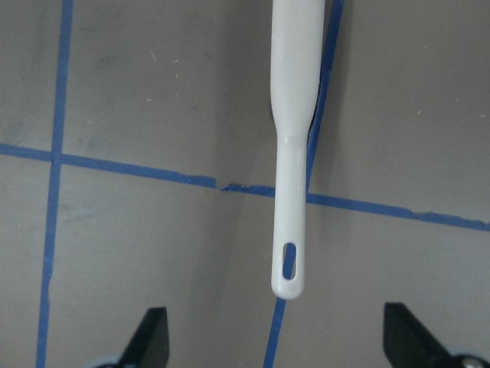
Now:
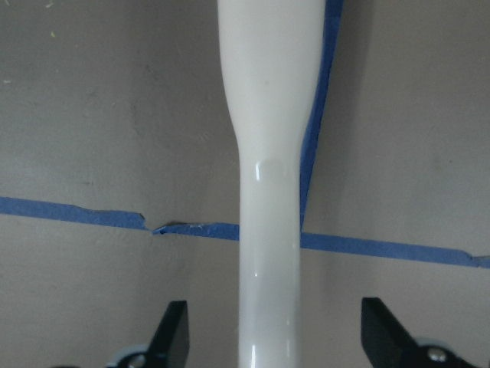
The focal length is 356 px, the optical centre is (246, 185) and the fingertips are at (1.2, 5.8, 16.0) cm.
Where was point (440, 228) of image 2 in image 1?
[391, 193]
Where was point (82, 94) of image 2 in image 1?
[189, 108]
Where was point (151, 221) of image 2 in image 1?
[220, 182]
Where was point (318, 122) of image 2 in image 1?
[318, 128]
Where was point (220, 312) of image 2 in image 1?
[257, 243]
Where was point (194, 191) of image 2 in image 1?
[245, 165]
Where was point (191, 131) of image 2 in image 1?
[246, 130]
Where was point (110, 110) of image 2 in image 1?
[203, 118]
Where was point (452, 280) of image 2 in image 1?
[401, 227]
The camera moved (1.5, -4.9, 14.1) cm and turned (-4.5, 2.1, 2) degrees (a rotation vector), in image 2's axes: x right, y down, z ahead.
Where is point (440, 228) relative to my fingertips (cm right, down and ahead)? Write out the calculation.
In image 1: (391, 193)
Lens distortion: small
Without the rotation = (391, 193) rotated by (4.5, -2.1, -2) degrees = (376, 160)
Parallax in y = 160 - 228 = -68 px
Pixels from centre = 160 - 185 = -25 px
Depth = (focal length * move down - pixels from centre * move ahead) / parallax = (356 * (-4.9) - (-25) * 14.1) / (-68) = (-1744.4 - (-352.5)) / (-68) = -1391.9 / (-68) = 20.5 cm
Right of the camera = (x - centre x) * depth / focal length = (440 - 246) * 20.5 / 356 = 11.2 cm
Down from the camera = (y - centre y) * depth / focal length = (228 - 185) * 20.5 / 356 = 2.5 cm
Offset = (right, down, depth) - fingertips = (11.2, 2.5, 20.5) - (1.2, 5.8, 16.0) = (10.0, -3.3, 4.5) cm
Would the fingertips close on that exact spot? no
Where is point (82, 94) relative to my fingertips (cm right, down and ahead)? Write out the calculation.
In image 1: (189, 108)
Lens distortion: small
Without the rotation = (189, 108) rotated by (4.5, -2.1, -2) degrees = (171, 80)
Parallax in x = 171 - 82 = 89 px
Pixels from centre = 171 - 246 = -75 px
Depth = (focal length * move right - pixels from centre * move ahead) / parallax = (356 * 1.5 - (-75) * 14.1) / 89 = (534 - (-1057.5)) / 89 = 1591.5 / 89 = 17.9 cm
Right of the camera = (x - centre x) * depth / focal length = (82 - 246) * 17.9 / 356 = -8.2 cm
Down from the camera = (y - centre y) * depth / focal length = (94 - 185) * 17.9 / 356 = -4.6 cm
Offset = (right, down, depth) - fingertips = (-8.2, -4.6, 17.9) - (1.2, 5.8, 16.0) = (-9.4, -10.4, 1.9) cm
Would the fingertips close on that exact spot? no
